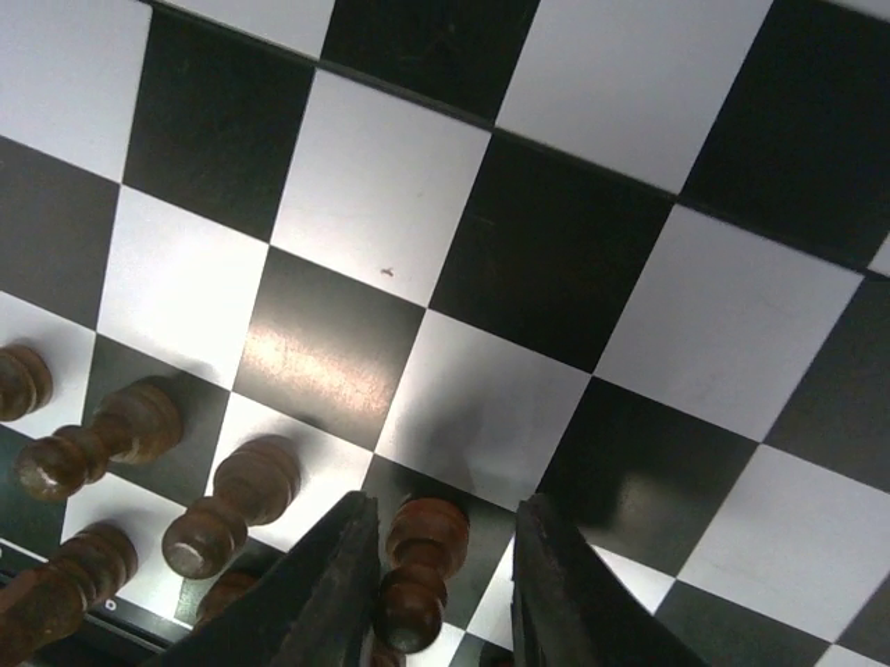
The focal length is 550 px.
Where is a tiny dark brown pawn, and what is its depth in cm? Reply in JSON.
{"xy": [257, 480], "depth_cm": 10.3}
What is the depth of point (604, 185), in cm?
8.8
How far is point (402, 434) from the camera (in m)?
0.105
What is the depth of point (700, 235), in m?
0.087
